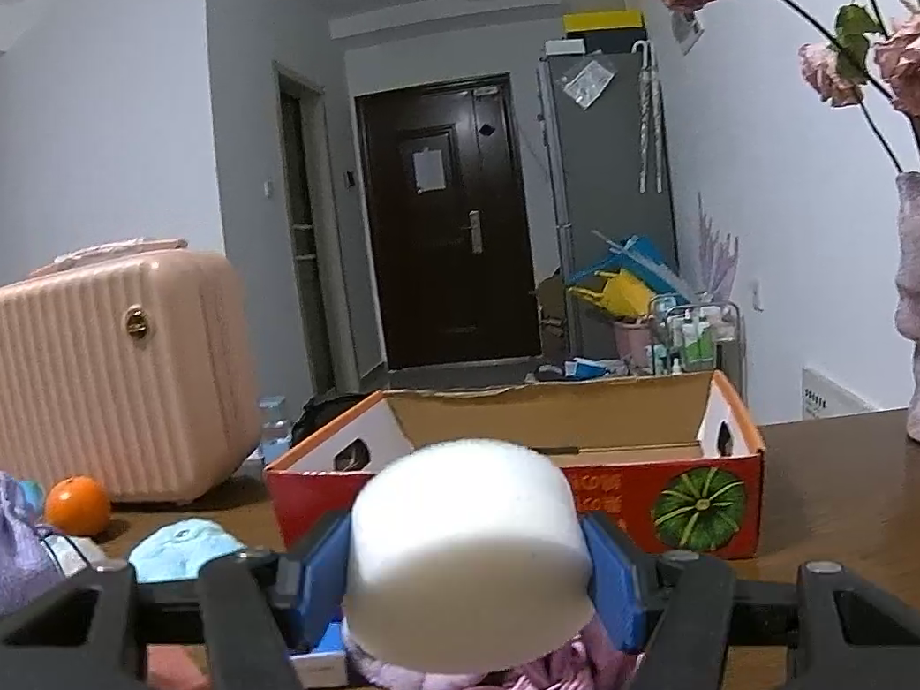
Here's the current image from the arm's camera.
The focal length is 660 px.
Q1. Let's figure out how wide the white foam cylinder at pixel (471, 554) is.
A1. Roughly 4.7 cm

Q2. Now find how far the white foam cylinder at pixel (471, 554) is from the light blue plush at pixel (184, 549).
A2. Roughly 35.3 cm

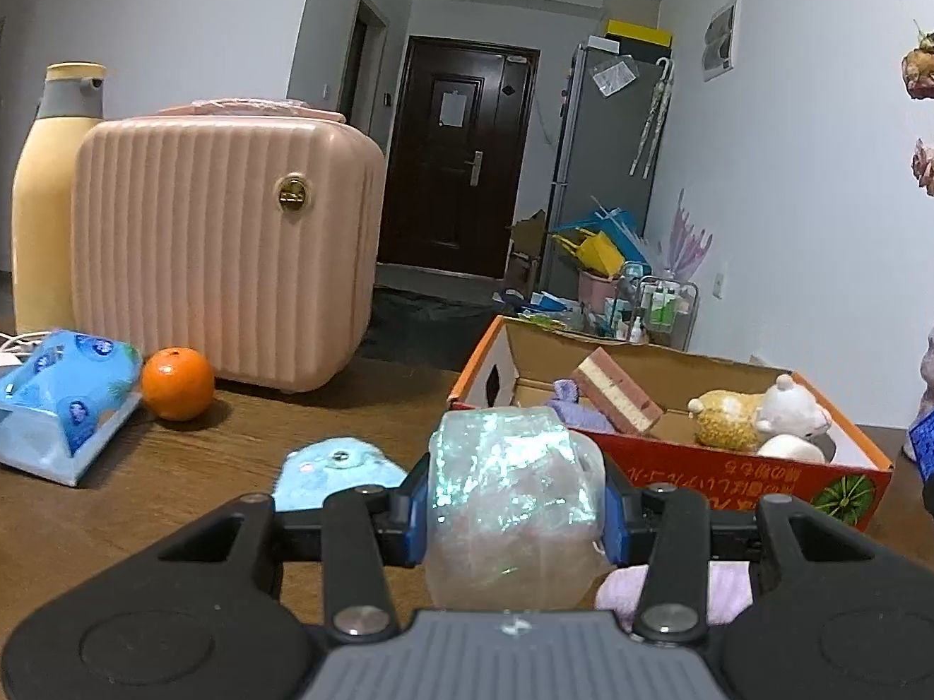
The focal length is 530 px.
Q3. Now find how far the shiny iridescent plastic-wrapped soft packet at pixel (513, 487) is from the sponge block at pixel (616, 392).
A3. Roughly 27.6 cm

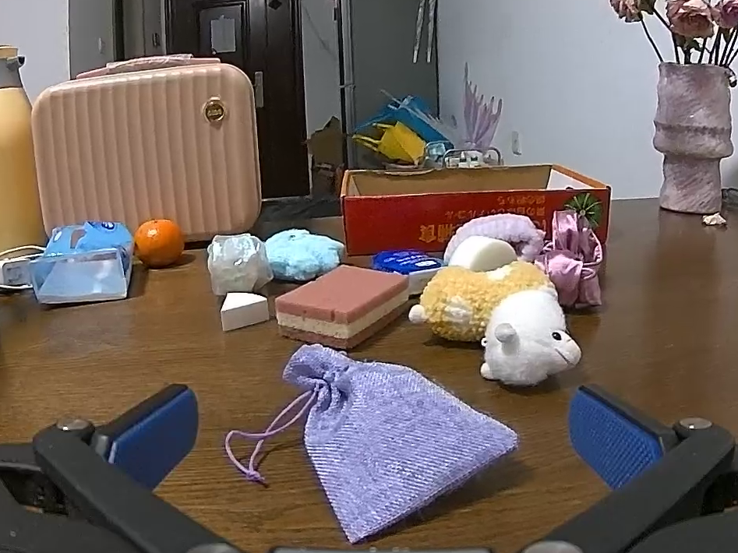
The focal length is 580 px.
Q4. Now find how far the lilac drawstring pouch at pixel (396, 442) is from the white wedge sponge at pixel (242, 309).
A4. Roughly 25.3 cm

